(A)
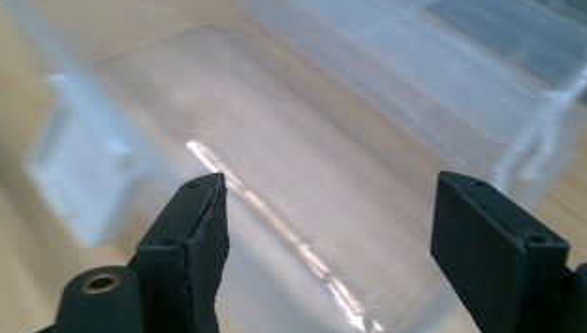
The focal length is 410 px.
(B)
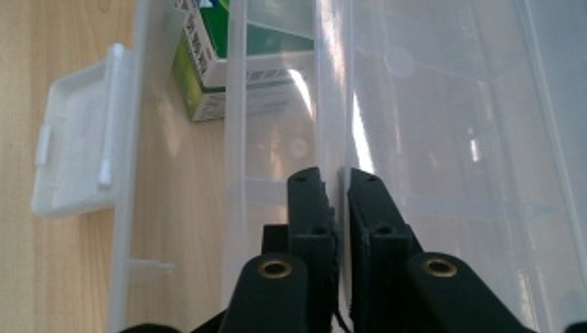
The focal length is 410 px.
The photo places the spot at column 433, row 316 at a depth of 2.4 in.
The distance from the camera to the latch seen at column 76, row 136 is 7.7 in.
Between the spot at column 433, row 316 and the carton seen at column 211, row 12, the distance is 8.1 in.
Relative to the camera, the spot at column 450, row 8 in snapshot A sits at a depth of 18.1 in.
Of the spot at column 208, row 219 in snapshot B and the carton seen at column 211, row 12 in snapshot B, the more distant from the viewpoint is the spot at column 208, row 219 in snapshot B.
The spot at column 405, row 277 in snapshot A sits 10.1 in from the camera.
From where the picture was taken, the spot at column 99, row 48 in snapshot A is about 14.1 in away.
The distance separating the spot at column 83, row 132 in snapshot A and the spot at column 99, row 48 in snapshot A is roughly 7.5 in.
